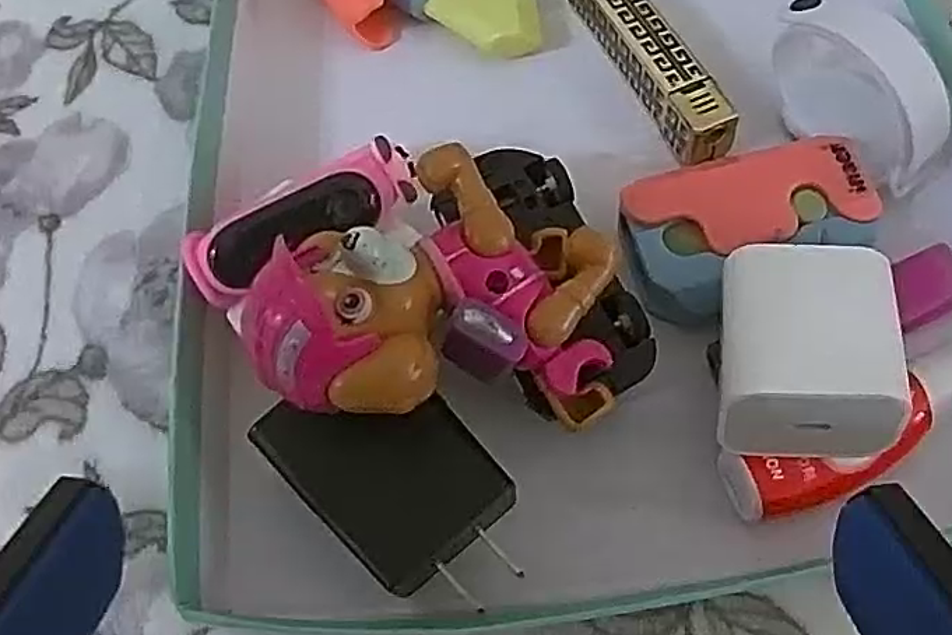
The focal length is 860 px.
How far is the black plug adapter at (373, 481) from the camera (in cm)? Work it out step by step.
True size ≈ 4.0 cm
Edges: (325, 526), (451, 409)
Size in the image = sqrt((451 - 325)^2 + (526 - 409)^2) = 172 px
Distance = focal length * true size / size in the image = 860 * 4.0 / 172 = 20.0 cm
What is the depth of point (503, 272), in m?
0.184
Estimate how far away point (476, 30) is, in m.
0.276
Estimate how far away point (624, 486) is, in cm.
20.9
